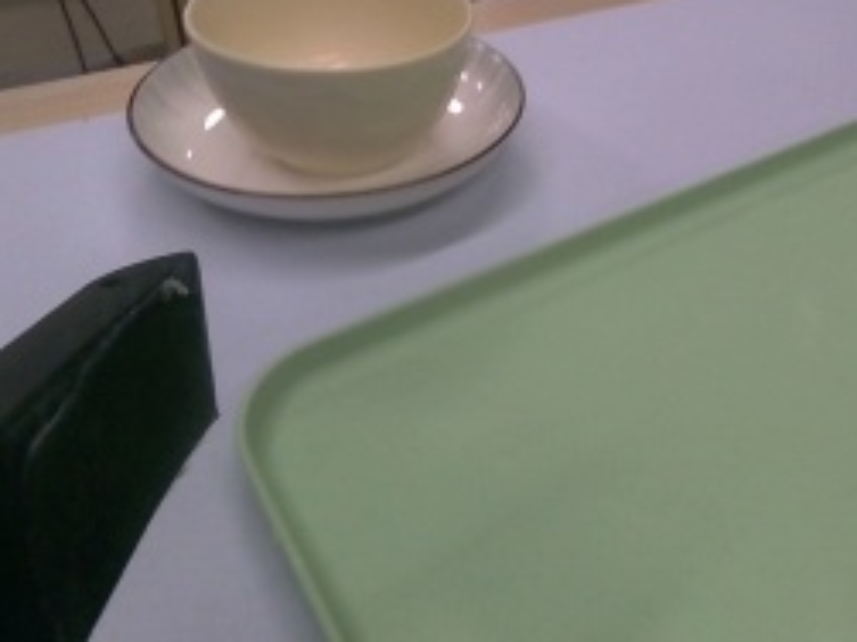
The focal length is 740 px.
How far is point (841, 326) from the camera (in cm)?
27.7
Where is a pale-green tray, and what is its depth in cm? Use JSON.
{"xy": [588, 455], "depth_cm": 22.7}
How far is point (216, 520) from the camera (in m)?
0.209
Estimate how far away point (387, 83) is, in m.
0.284
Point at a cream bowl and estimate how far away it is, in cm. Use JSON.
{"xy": [326, 35], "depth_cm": 36.9}
